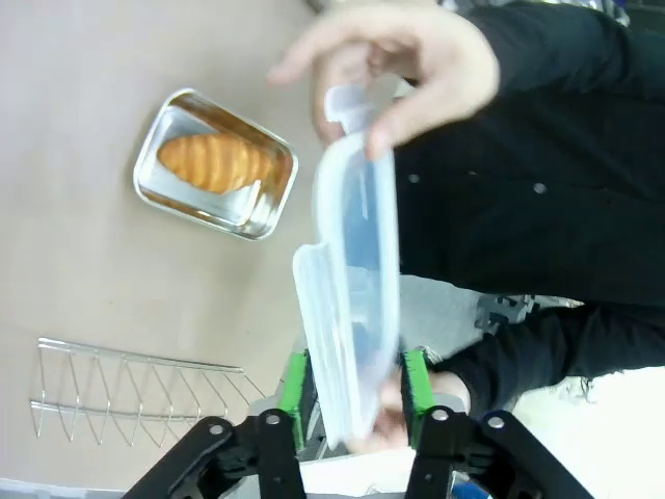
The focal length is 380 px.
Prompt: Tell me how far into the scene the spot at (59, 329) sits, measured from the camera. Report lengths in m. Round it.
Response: ~0.35m

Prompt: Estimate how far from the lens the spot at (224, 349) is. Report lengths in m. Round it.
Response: ~0.51m

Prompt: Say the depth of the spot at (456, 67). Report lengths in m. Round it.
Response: ~0.19m

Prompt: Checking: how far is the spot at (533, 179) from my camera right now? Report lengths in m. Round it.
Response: ~0.44m

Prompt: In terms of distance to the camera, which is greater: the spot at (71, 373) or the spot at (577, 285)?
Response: the spot at (577, 285)

